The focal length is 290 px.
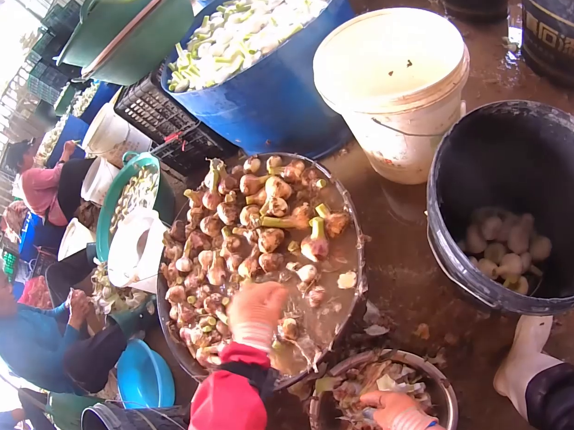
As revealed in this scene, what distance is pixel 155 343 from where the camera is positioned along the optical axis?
103.2 centimetres

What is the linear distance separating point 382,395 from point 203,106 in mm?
760

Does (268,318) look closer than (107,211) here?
Yes

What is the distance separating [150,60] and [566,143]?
1.13 meters

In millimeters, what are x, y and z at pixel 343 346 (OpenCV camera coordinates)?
(132, 326, 652)

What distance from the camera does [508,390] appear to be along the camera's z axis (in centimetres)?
35.6

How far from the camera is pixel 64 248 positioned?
1.33 meters

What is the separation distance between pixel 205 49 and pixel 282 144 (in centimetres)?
40.0

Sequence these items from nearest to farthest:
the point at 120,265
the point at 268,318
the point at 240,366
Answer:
1. the point at 240,366
2. the point at 268,318
3. the point at 120,265

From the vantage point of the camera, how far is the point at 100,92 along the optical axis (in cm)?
246.8

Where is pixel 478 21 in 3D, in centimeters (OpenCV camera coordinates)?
(72.4, -78.6, 75.7)

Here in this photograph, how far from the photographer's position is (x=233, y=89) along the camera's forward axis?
2.003 feet

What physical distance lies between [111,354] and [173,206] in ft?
2.47

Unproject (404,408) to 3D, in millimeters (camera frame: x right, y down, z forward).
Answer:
(171, 306, 348)

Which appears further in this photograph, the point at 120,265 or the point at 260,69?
the point at 120,265

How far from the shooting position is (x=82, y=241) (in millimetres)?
1289

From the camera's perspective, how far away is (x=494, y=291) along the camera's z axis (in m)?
0.26

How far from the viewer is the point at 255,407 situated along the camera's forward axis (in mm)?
324

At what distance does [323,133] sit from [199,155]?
538mm

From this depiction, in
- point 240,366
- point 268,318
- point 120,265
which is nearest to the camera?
point 240,366

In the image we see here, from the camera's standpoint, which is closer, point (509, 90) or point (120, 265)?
point (509, 90)

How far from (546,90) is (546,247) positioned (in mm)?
579

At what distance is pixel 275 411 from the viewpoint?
681 mm
